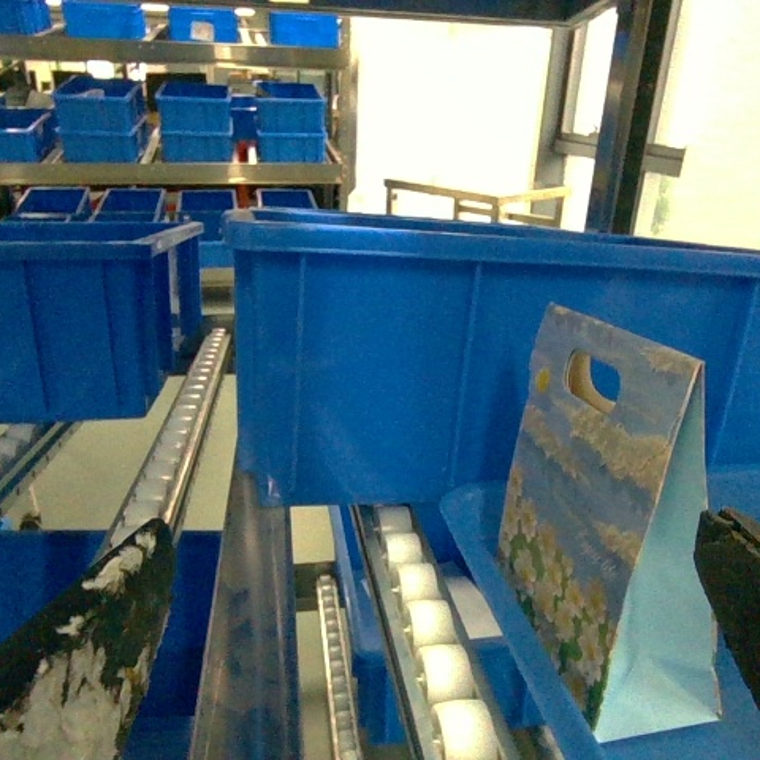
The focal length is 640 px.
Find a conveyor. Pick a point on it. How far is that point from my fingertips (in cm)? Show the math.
Where the fingertips would meet: at (442, 536), depth ≈ 10.0 cm
Conveyor: at (420, 635), depth ≈ 32.5 cm
Forward = object depth - fingertip depth = 32.5 - 10.0 = 22.5 cm
Right of the fingertips ≈ 0.8 cm
Down from the fingertips ≈ 10.2 cm
Straight-line distance = √(forward² + right² + down²) = √(22.5² + 0.8² + 10.2²) = 24.7 cm
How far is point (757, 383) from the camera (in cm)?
45.3
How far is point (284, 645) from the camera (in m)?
0.29
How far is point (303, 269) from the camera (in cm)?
34.9
